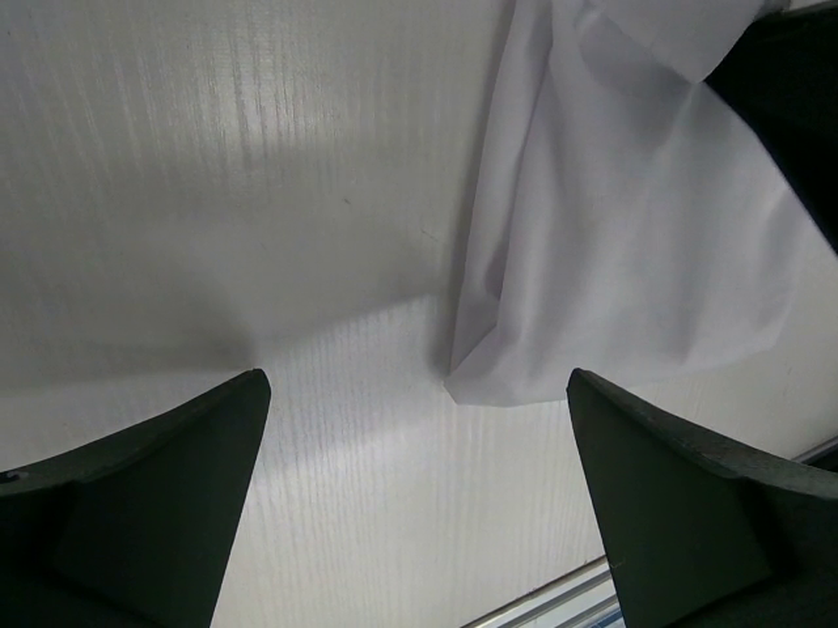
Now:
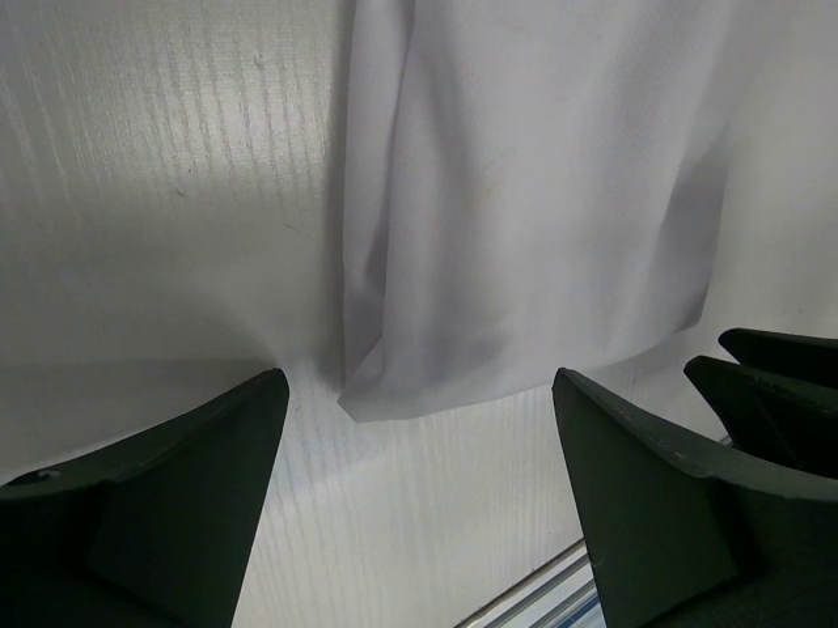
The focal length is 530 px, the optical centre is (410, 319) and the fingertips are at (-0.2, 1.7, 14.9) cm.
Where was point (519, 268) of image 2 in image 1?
[617, 284]
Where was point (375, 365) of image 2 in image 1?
[485, 356]
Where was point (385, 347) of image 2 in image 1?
[497, 341]
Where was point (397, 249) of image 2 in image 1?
[514, 260]
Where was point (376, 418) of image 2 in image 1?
[476, 402]
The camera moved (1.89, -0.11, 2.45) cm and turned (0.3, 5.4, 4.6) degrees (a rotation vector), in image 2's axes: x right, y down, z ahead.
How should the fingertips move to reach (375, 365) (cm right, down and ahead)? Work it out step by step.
Match in image 1: (485, 356)
Lens distortion: small
With the camera's turn undone = (485, 356) rotated by (-0.3, -5.4, -4.6) degrees = (437, 354)
Shift in x = 437 - 375 = 62 px
Pixels from centre = 437 - 410 = 27 px
Depth = (focal length · move right - pixels from centre · move ahead) / shift = (530 · 1.89 - 27 · 2.45) / 62 = (1001.7 - 66.15) / 62 = 935.55 / 62 = 15.1 cm
Right of the camera = (x - centre x) · depth / focal length = (375 - 410) · 15.1 / 530 = -1.0 cm
Down from the camera = (y - centre y) · depth / focal length = (365 - 319) · 15.1 / 530 = 1.3 cm
From the fingertips = (right, down, depth) - fingertips = (-1.0, 1.3, 15.1) - (-0.2, 1.7, 14.9) = (-0.8, -0.4, 0.2) cm
Is that point where the fingertips would close? yes
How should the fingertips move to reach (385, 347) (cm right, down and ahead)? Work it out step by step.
Match in image 1: (497, 341)
Lens distortion: small
With the camera's turn undone = (497, 341) rotated by (-0.3, -5.4, -4.6) degrees = (448, 339)
Shift in x = 448 - 385 = 63 px
Pixels from centre = 448 - 410 = 38 px
Depth = (focal length · move right - pixels from centre · move ahead) / shift = (530 · 1.89 - 38 · 2.45) / 63 = (1001.7 - 93.1) / 63 = 908.6 / 63 = 14.4 cm
Right of the camera = (x - centre x) · depth / focal length = (385 - 410) · 14.4 / 530 = -0.7 cm
Down from the camera = (y - centre y) · depth / focal length = (347 - 319) · 14.4 / 530 = 0.8 cm
From the fingertips = (right, down, depth) - fingertips = (-0.7, 0.8, 14.4) - (-0.2, 1.7, 14.9) = (-0.5, -0.9, -0.5) cm
Is that point where the fingertips would close? maybe
